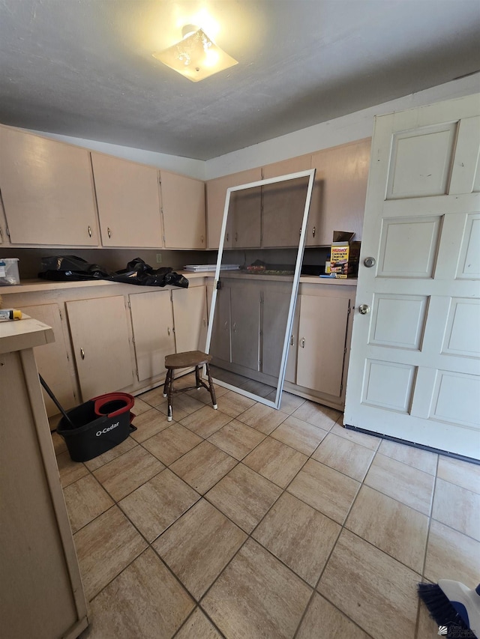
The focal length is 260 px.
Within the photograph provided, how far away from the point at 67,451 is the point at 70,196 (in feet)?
6.30

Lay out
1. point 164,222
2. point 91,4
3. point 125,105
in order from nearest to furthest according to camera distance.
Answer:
point 91,4 < point 125,105 < point 164,222

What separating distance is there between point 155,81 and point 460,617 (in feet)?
10.2

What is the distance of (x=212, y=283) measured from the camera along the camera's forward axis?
9.80 ft

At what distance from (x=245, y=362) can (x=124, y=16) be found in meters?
2.51

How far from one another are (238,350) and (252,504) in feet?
5.01

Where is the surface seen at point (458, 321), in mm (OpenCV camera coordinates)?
(1341, 14, 1607)

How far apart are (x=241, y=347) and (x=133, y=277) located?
125 centimetres

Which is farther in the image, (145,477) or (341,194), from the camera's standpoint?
(341,194)

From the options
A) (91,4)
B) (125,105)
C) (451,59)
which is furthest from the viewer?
(125,105)

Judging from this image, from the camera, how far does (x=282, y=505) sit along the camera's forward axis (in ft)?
4.70

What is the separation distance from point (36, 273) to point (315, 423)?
2.71m

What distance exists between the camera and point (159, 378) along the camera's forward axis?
2.75 meters

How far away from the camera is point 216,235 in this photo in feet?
10.1

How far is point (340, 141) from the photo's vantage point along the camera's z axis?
2.33 m

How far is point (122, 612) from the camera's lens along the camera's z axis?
101 centimetres

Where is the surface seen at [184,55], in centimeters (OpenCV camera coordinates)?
(-29, -142, 140)

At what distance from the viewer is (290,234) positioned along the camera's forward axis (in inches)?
93.7

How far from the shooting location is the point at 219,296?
111 inches

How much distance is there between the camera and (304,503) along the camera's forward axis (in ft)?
4.74

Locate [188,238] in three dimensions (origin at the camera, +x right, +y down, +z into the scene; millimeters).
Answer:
(-583, -919, 2973)

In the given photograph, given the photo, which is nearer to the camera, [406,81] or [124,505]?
[124,505]

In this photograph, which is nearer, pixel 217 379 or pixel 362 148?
pixel 362 148
